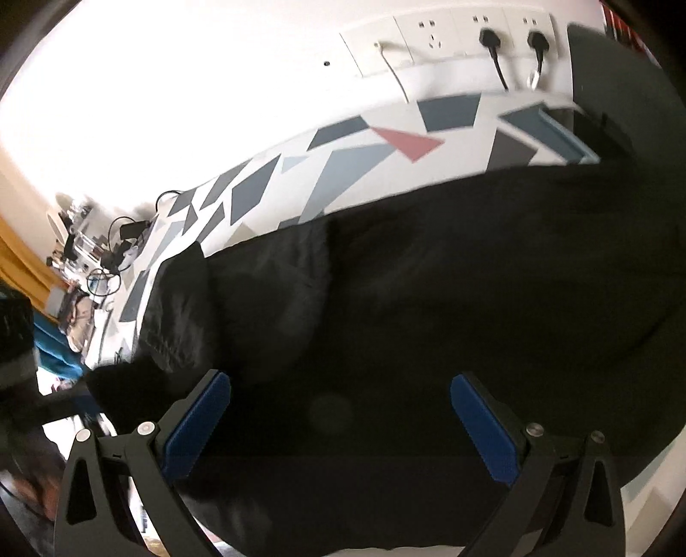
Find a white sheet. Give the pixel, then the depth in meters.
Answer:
(343, 171), 0.305 meters

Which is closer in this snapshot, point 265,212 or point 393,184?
point 393,184

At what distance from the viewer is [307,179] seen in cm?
33.3

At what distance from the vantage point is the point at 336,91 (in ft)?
1.150

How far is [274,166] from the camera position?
0.406 meters

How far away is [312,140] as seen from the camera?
39.5 cm

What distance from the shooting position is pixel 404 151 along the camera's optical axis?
10.77 inches

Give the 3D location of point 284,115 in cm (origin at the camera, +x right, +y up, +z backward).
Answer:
(-10.5, 32.9, -40.1)

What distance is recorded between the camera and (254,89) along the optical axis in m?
0.352

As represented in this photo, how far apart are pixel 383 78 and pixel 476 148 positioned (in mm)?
219

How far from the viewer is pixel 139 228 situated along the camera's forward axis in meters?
0.659

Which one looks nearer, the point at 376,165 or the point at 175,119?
the point at 376,165

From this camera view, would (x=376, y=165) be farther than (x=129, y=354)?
No

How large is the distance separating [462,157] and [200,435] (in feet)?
1.000

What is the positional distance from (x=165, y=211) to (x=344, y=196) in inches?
24.08

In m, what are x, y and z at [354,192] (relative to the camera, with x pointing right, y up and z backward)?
(0.015, 0.109, -0.272)

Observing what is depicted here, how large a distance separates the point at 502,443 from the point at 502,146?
0.285 m

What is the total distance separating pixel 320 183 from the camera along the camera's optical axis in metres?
0.312
